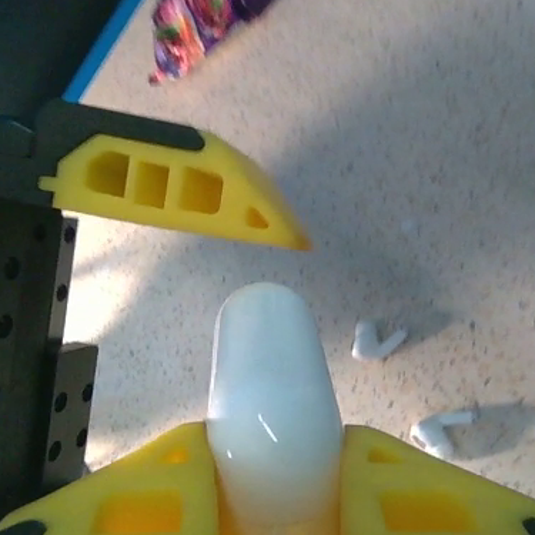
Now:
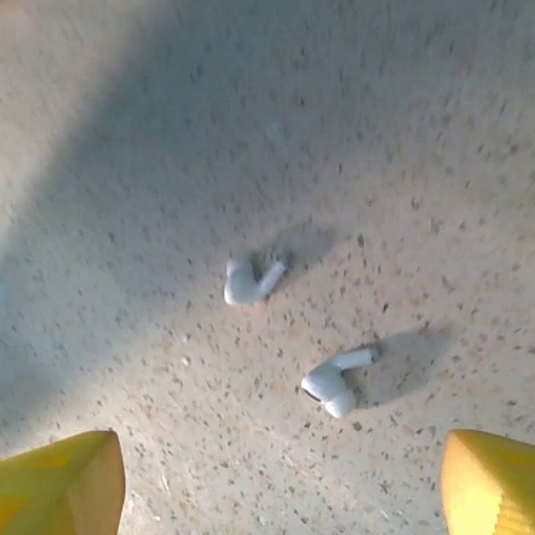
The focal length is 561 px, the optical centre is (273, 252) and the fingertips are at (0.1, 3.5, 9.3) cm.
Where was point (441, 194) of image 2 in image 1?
out of view
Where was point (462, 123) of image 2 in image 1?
out of view
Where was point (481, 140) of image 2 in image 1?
out of view
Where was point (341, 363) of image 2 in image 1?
[445, 419]
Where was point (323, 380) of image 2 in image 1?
[428, 430]
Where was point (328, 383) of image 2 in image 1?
[432, 433]
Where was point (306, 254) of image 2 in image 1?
[423, 328]
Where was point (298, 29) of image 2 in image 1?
[439, 151]
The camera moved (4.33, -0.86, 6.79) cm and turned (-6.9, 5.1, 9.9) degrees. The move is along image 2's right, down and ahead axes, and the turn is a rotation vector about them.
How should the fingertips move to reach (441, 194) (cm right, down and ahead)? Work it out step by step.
Match in image 1: out of view, so can't triangulate
Depth by eye ≈ 21.5 cm
Right of the camera = (x - centre x) · depth / focal length = (441 - 273) · 21.5 / 561 = 6.4 cm
Down from the camera = (y - centre y) · depth / focal length = (194 - 252) · 21.5 / 561 = -2.2 cm
Offset = (right, down, depth) - fingertips = (6.4, -2.2, 21.5) - (0.1, 3.5, 9.3) = (6.3, -5.7, 12.2) cm
Between the fingers? no
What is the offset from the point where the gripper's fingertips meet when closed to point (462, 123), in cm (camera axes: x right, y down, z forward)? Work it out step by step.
Match in image 1: out of view, so can't triangulate
Depth by eye ≈ 21.3 cm
Right of the camera = (x - centre x) · depth / focal length = (462 - 273) · 21.3 / 561 = 7.2 cm
Down from the camera = (y - centre y) · depth / focal length = (123 - 252) · 21.3 / 561 = -4.9 cm
Offset = (right, down, depth) - fingertips = (7.2, -4.9, 21.3) - (0.1, 3.5, 9.3) = (7.1, -8.4, 12.0) cm
Between the fingers? no
